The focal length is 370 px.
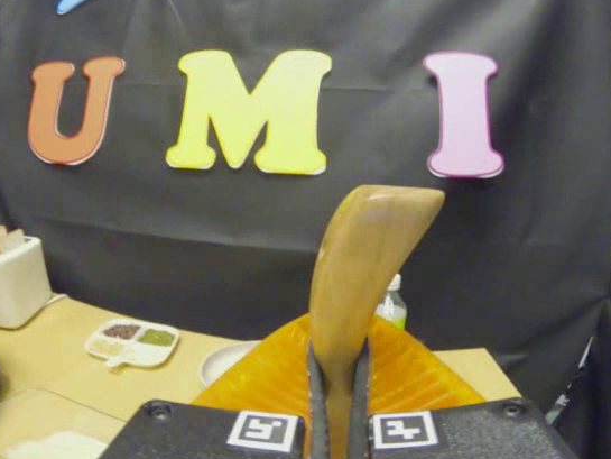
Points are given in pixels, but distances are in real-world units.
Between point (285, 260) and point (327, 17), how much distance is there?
62.6 cm

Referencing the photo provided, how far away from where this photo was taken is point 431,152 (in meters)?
0.689

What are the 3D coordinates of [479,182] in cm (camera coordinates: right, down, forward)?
(36.5, -10.3, 68.6)

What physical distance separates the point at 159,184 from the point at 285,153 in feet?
0.985

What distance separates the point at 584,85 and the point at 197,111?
0.922m

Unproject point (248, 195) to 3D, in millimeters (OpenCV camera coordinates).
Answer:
(-122, -79, 757)

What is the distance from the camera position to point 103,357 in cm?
52.3

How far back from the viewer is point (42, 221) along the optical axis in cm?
77.6

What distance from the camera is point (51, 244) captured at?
78.8 centimetres

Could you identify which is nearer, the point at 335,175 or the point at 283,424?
the point at 283,424

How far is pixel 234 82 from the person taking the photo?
2.383ft

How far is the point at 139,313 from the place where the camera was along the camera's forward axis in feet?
2.665

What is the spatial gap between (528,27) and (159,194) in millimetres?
966

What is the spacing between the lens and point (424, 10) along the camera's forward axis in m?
0.638

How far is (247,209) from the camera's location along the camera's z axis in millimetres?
759

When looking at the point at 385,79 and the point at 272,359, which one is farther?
the point at 385,79

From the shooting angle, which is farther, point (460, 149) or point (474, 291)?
point (474, 291)
